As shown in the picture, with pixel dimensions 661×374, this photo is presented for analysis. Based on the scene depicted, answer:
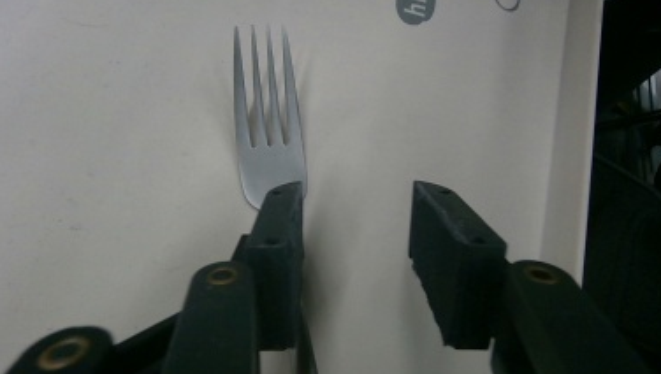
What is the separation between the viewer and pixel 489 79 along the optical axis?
0.567 ft

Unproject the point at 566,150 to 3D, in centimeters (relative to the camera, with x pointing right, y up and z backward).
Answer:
(10.0, 1.6, -16.1)

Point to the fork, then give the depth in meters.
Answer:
[268, 125], 0.145 meters

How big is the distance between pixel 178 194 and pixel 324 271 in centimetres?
5.7

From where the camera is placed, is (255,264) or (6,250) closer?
(255,264)

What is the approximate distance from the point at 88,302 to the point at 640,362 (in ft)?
0.438

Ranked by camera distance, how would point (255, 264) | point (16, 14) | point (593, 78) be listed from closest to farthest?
point (255, 264)
point (16, 14)
point (593, 78)

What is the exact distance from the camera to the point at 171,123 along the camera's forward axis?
5.46 inches

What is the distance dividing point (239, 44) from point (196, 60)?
0.060ft

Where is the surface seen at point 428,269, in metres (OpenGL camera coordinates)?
(0.023, -0.020, -0.091)

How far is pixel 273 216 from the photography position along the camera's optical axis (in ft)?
0.281

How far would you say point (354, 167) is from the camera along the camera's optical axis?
0.484 feet

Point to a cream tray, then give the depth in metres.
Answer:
(113, 99), 0.137 metres

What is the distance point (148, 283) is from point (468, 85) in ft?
0.492

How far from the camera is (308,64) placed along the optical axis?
0.518 ft

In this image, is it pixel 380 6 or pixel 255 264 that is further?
pixel 380 6

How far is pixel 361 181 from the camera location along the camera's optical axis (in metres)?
0.146

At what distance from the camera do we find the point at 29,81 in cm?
13.4

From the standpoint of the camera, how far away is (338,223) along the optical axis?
0.457 ft
